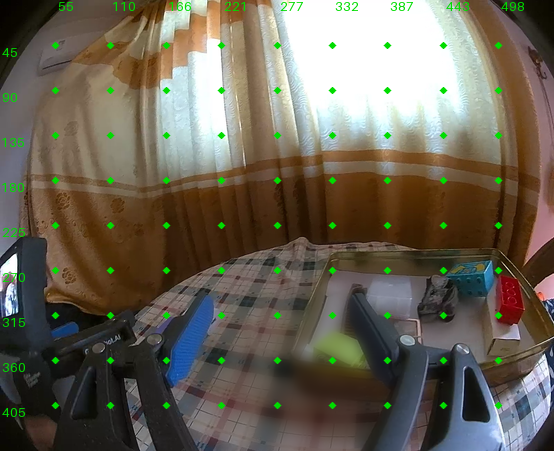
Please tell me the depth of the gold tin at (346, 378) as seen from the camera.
12.9 cm
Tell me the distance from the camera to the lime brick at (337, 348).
15.7 cm
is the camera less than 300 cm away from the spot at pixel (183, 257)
yep
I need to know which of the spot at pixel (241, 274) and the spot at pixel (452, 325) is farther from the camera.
the spot at pixel (241, 274)
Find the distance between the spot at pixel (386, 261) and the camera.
28.5 cm
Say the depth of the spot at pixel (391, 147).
44.0 cm
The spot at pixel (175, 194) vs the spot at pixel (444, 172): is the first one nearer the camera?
nope
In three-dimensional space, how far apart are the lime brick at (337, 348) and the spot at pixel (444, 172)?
49.0 cm
